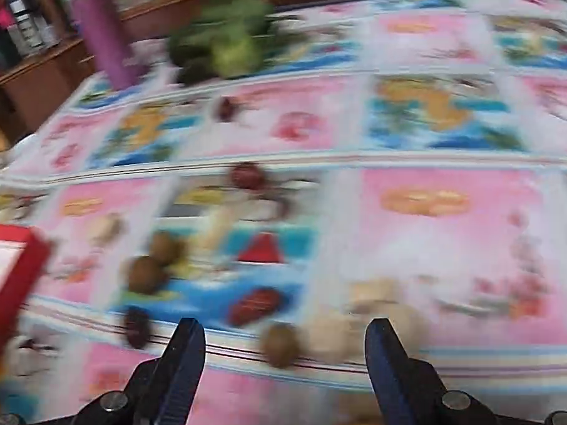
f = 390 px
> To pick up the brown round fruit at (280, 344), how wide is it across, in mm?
19mm
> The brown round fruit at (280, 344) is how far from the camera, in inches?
6.5in
